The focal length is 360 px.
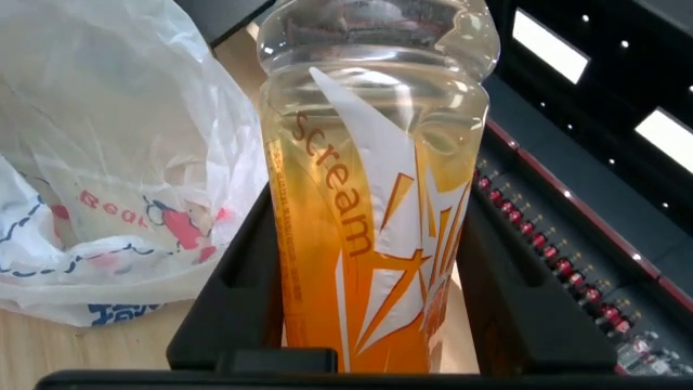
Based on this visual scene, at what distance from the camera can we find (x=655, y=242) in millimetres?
1579

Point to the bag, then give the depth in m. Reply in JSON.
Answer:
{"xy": [103, 185], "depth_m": 0.286}

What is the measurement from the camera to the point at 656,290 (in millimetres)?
1510

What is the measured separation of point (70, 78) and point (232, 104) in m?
0.136

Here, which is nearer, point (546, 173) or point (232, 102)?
point (232, 102)

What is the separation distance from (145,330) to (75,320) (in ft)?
0.156

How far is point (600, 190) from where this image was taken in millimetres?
1706

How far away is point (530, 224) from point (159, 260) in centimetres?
179.0

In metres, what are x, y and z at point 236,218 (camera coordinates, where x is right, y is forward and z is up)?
(-0.101, 0.328, -0.022)

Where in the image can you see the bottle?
(373, 206)

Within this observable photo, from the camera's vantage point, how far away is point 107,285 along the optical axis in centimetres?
17.6

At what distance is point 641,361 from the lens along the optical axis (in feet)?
4.622

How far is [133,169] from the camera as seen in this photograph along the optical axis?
1.096 ft

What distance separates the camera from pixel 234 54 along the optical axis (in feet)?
2.224

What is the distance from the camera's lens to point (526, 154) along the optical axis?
5.728ft

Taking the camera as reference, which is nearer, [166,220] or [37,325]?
[37,325]

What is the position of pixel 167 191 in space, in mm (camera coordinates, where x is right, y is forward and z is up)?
(-176, 350, 3)

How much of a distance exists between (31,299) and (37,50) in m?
0.230

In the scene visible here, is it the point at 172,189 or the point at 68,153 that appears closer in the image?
the point at 68,153
